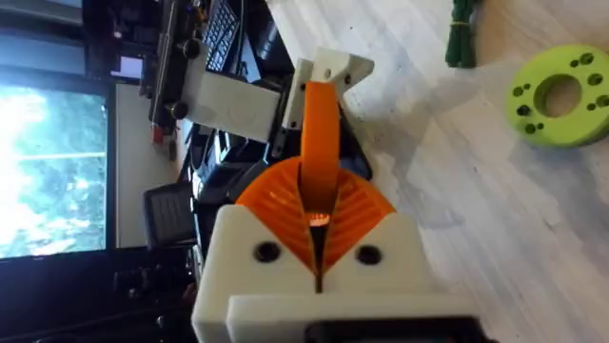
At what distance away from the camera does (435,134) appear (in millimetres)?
436

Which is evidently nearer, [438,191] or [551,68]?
[551,68]

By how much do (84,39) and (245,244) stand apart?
2186 millimetres

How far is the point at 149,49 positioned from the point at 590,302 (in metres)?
2.142

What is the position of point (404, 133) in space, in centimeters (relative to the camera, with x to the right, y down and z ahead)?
(13.2, -4.4, 47.8)

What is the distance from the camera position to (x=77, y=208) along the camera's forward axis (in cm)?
234.0

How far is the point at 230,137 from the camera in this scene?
0.492 metres

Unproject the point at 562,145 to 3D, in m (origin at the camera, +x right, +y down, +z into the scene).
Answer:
(0.220, -0.018, 0.301)

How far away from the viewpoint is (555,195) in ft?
1.050

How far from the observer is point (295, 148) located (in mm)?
385

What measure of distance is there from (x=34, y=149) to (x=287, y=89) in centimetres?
277.5

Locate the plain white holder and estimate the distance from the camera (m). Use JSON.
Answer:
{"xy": [331, 70], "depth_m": 0.327}

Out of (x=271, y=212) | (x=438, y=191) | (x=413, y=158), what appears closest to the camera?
(x=271, y=212)

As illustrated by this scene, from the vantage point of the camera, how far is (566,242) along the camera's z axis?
0.311 m

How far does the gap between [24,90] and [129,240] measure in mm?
1431

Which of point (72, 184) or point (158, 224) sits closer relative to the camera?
point (158, 224)

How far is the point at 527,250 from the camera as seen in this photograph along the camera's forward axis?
339 millimetres

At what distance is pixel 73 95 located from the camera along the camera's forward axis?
8.741 ft
